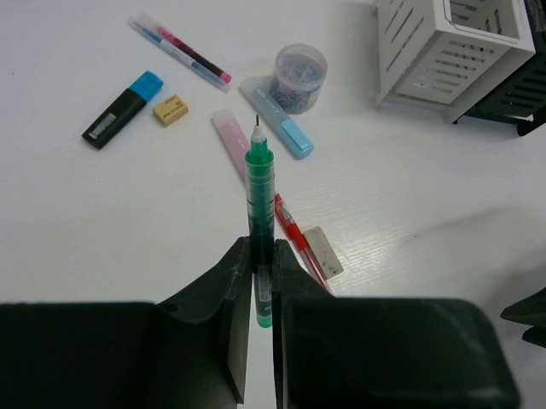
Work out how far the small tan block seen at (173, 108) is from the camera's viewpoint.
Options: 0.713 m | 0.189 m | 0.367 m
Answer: 0.367 m
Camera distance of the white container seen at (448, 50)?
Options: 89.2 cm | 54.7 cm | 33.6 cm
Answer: 33.6 cm
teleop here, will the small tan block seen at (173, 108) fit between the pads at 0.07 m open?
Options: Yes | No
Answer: Yes
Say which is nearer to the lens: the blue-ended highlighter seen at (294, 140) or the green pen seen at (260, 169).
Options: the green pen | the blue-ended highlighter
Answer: the green pen
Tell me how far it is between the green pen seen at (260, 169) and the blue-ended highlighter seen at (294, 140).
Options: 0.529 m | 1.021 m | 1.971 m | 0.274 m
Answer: 0.274 m
